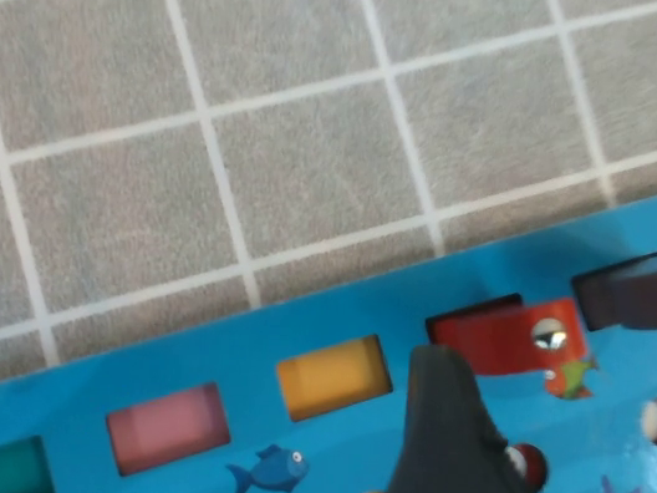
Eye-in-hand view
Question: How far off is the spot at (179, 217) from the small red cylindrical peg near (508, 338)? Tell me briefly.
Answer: Looks like 8.1 cm.

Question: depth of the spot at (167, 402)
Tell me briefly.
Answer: The spot at (167, 402) sits about 16.9 cm away.

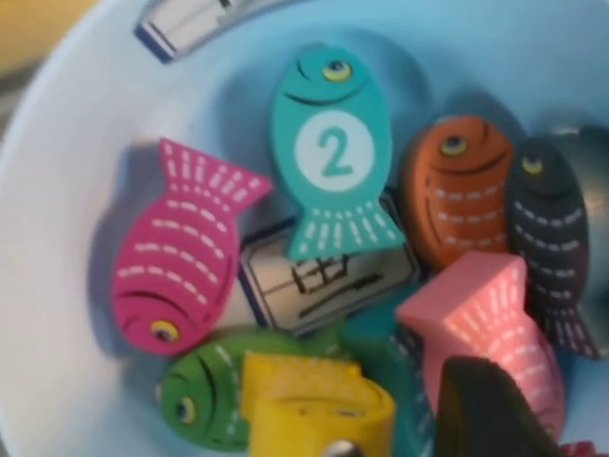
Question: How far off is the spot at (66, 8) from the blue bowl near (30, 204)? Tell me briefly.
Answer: Looks like 4.9 cm.

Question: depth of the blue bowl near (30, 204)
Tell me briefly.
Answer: The blue bowl near (30, 204) sits about 12.7 cm away.

